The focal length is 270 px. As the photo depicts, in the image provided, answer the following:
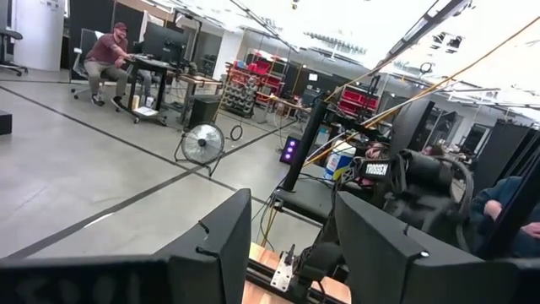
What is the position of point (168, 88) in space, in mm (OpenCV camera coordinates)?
(-1516, -968, 3972)

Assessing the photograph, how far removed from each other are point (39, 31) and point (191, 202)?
3820 millimetres

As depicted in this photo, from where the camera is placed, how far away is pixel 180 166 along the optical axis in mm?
2908

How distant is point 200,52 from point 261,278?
482.6 cm

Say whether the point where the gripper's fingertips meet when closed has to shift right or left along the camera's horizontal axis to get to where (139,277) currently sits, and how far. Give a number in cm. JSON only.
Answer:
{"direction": "left", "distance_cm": 2.8}

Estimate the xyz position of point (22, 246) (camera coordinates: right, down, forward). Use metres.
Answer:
(-1.358, 0.497, 1.470)

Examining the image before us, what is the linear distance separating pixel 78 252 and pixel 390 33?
4.862 meters

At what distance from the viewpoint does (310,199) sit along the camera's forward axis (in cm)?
110.6

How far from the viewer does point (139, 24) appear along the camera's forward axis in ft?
13.035

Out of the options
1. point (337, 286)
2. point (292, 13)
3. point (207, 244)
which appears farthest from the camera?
point (292, 13)

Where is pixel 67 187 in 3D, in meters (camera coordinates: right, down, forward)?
(-1.531, 0.243, 2.026)

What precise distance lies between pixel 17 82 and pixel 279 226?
403.0 centimetres

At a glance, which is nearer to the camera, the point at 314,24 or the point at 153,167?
the point at 153,167

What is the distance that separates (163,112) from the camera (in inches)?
153.07

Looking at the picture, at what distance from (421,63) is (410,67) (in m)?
0.187

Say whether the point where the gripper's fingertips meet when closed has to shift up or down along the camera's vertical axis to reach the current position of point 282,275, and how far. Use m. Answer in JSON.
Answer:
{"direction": "down", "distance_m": 0.345}

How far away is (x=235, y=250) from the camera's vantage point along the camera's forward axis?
0.246 ft

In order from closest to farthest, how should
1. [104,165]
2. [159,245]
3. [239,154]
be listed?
1. [159,245]
2. [104,165]
3. [239,154]

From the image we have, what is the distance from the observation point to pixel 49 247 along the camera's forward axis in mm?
1512

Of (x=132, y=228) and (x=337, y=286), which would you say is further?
(x=132, y=228)

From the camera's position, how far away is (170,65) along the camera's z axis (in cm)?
367.4

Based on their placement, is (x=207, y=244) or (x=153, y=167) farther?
(x=153, y=167)

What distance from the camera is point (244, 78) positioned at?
16.770 feet

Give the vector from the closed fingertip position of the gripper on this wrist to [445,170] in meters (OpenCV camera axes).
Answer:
(0.238, 0.003, 0.280)

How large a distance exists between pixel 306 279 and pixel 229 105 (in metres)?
4.749

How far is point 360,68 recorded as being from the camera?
5.031 m

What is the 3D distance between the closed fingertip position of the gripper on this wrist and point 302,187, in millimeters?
1097
